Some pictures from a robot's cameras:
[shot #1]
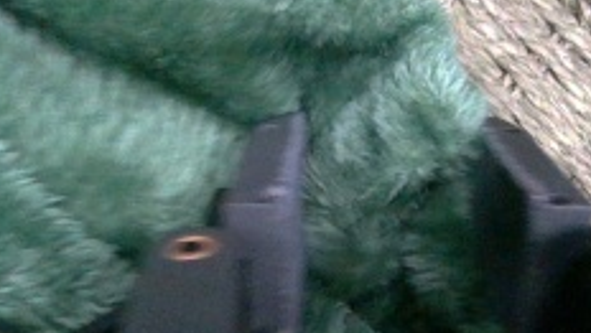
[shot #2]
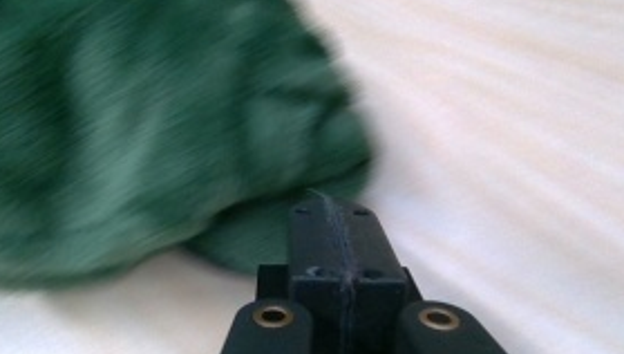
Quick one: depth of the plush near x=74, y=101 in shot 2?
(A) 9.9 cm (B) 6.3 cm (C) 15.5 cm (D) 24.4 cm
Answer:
A
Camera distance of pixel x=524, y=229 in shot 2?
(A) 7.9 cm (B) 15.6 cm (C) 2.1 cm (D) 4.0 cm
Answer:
B
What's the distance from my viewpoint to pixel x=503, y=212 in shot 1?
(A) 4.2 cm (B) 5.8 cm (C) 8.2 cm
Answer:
C
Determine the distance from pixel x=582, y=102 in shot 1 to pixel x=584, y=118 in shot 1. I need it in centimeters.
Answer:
0.4 cm
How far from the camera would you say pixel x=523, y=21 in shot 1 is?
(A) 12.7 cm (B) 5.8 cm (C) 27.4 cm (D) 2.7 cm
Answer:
A
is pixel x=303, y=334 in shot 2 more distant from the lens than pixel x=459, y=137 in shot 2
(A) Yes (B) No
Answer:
B
